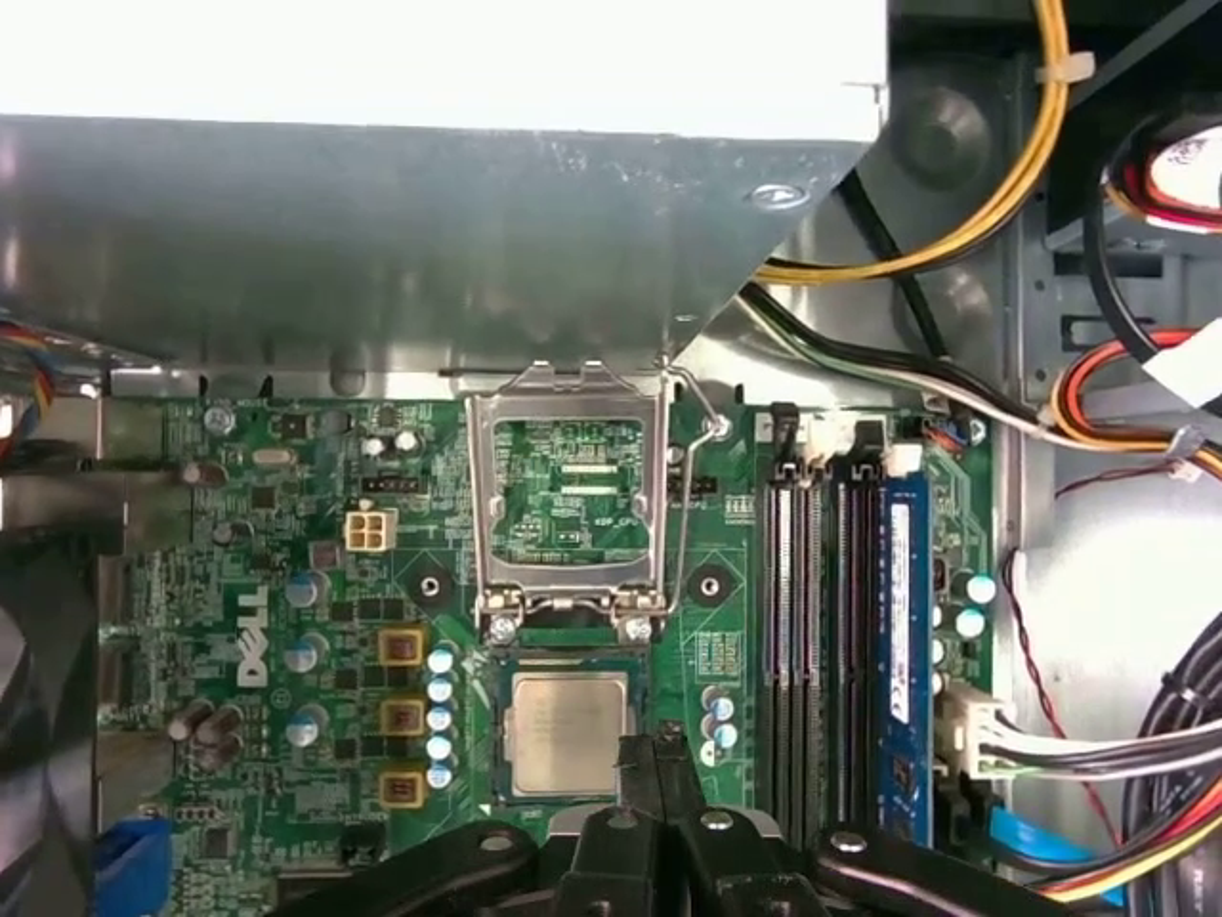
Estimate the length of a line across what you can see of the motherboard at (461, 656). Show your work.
True size ≈ 23.7 cm
Edge pixels: (111, 658), (987, 655)
Size in pixels = √((987 − 111)² + (658 − 655)²) = 876 px
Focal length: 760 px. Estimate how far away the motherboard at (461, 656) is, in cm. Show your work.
Distance from the camera = focal length × true size ÷ size in pixels = 760 × 23.7 ÷ 876 = 20.6 cm
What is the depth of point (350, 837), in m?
0.199
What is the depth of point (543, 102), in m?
0.064
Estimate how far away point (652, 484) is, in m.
0.198
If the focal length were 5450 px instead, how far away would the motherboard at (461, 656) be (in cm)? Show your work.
Distance from the camera = focal length × true size ÷ size in pixels = 5450 × 23.7 ÷ 876 = 147.4 cm
